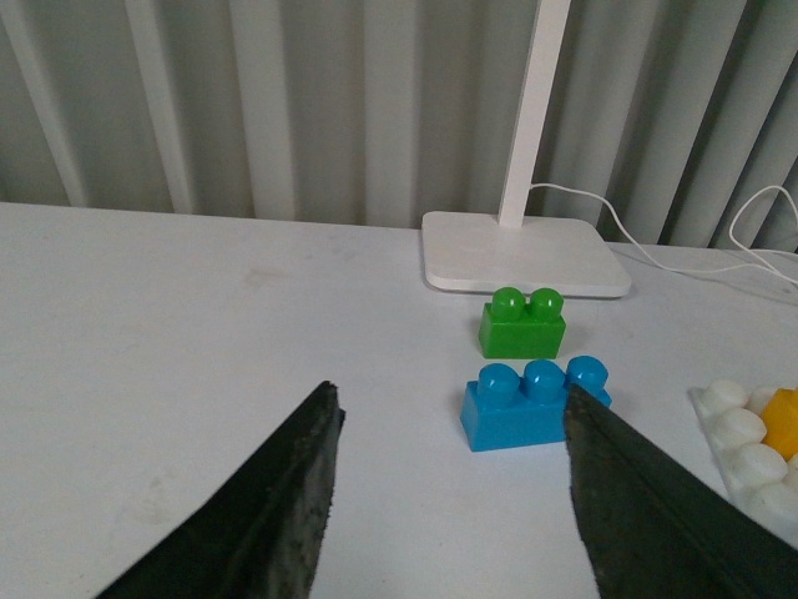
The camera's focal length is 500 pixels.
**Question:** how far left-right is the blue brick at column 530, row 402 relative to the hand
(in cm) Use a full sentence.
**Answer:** Measured left/right from the fingertips, the blue brick at column 530, row 402 sits 7.8 cm right.

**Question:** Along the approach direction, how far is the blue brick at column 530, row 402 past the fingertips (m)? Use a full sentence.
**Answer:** Only counting the approach direction, the blue brick at column 530, row 402 is forward of the fingertip plane by 0.175 m.

